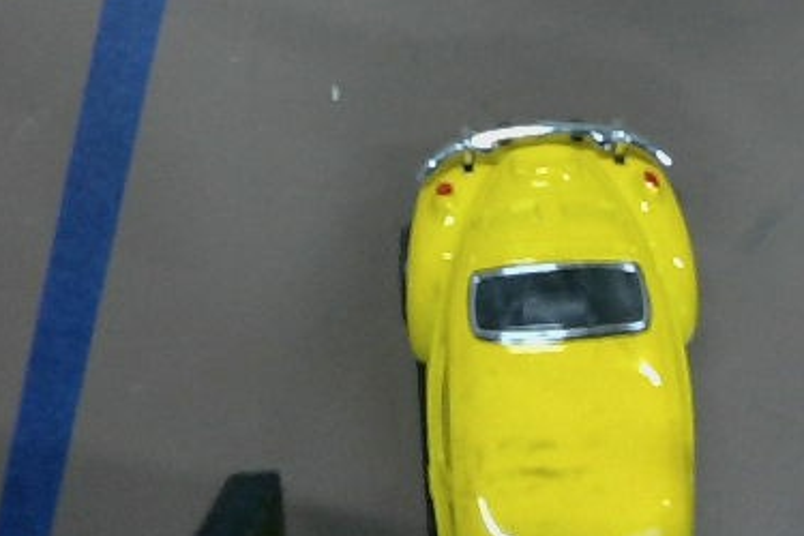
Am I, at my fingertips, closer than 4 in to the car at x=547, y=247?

yes

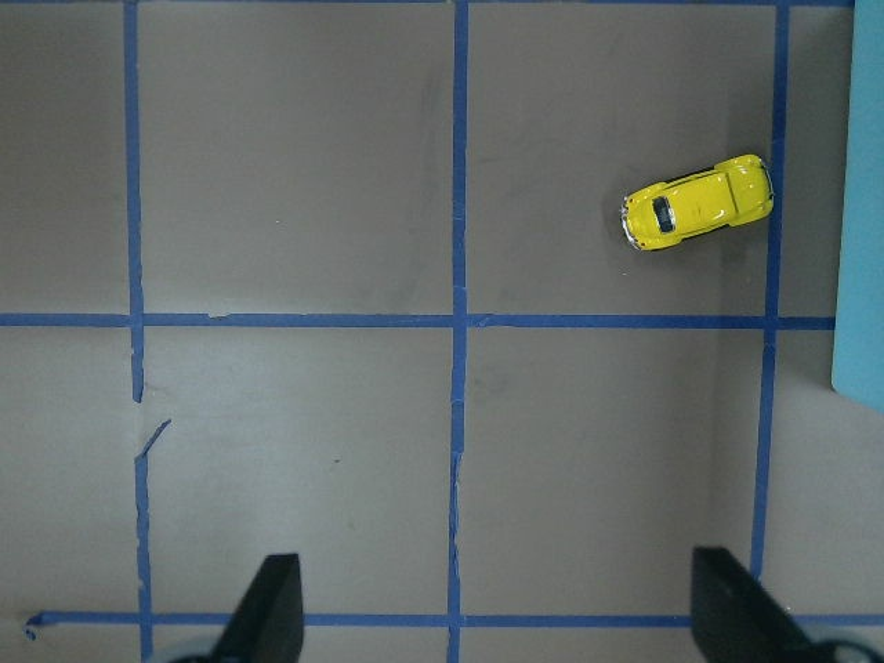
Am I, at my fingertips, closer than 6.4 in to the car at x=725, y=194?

no

